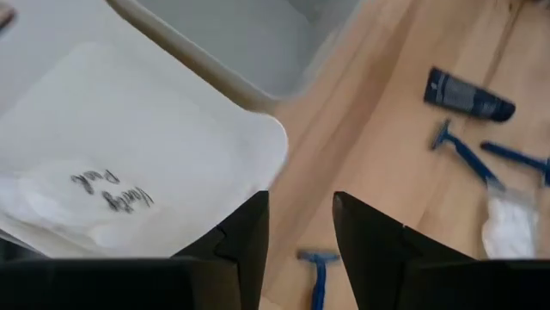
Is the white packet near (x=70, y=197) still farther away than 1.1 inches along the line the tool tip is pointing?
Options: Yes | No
Yes
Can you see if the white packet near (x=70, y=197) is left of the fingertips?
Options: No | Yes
Yes
